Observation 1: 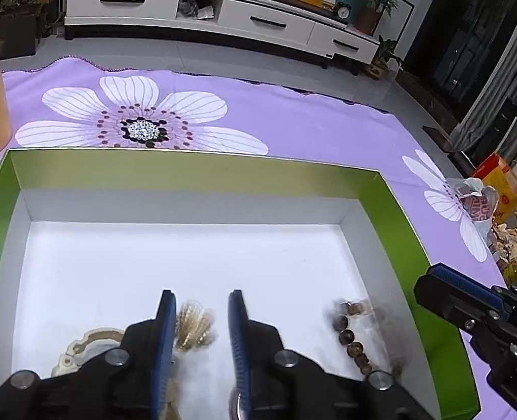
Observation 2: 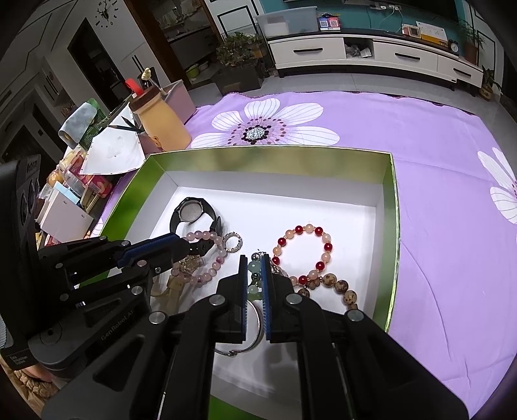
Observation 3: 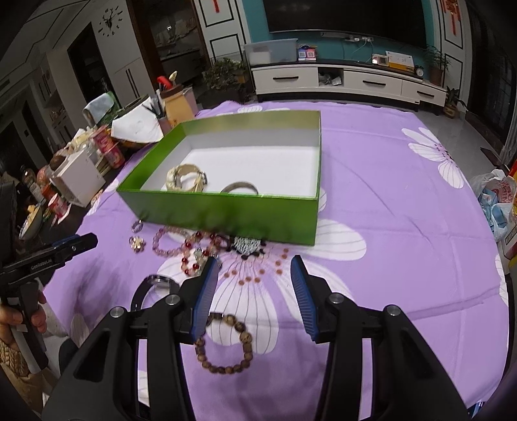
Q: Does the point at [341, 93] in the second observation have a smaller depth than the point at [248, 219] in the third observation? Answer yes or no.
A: no
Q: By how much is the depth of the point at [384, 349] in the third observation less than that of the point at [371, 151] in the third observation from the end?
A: 387mm
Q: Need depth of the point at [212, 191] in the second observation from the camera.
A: 259mm
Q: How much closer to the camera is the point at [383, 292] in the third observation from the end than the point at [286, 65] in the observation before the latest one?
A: 1099mm
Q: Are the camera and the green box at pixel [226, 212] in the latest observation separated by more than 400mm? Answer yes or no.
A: no
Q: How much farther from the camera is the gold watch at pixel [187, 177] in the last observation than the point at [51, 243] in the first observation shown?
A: 164mm
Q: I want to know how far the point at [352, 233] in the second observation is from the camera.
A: 171mm
